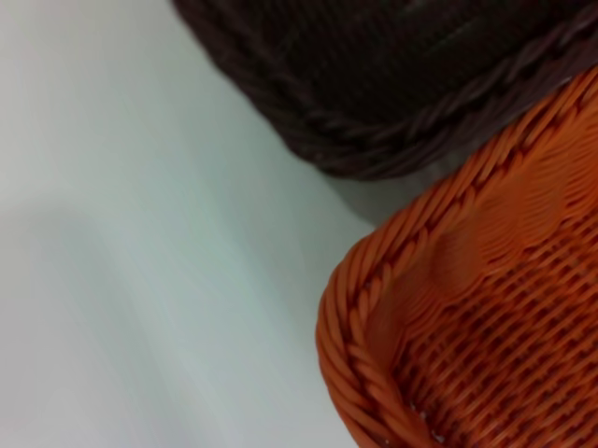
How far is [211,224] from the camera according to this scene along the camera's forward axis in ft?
0.831

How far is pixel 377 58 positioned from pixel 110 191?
13.7 centimetres

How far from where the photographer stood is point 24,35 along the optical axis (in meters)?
0.273

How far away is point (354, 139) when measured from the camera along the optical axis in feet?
0.564

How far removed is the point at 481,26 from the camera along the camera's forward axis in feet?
0.874

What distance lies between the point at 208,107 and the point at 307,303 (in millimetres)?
103

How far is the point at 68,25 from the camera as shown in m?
0.274

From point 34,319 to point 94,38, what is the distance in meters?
0.133

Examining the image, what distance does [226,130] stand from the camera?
26.4 centimetres

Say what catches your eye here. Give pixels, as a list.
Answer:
- orange basket [486, 327]

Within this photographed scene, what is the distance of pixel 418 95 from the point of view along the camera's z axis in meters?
0.259

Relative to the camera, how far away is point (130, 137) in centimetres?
26.2

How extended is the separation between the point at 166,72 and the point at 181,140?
1.39 inches

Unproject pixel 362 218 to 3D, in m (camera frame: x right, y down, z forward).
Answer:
(0.026, -0.003, 0.256)

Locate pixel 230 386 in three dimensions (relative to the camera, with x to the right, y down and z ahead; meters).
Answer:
(-0.032, 0.068, 0.239)
